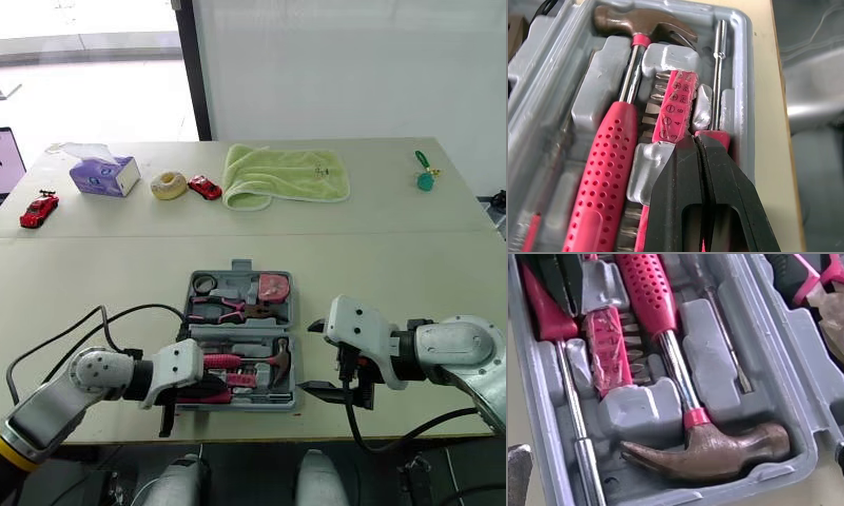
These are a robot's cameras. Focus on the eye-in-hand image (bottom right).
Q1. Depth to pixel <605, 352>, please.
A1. ~218 mm

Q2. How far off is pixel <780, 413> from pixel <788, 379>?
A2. ~17 mm

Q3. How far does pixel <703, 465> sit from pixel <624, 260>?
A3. ~120 mm

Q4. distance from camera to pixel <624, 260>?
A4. ~246 mm

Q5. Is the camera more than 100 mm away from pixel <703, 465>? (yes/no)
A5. Yes

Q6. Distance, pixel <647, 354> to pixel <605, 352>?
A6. ~23 mm

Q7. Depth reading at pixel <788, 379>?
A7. ~212 mm

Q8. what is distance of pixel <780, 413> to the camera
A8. ~208 mm

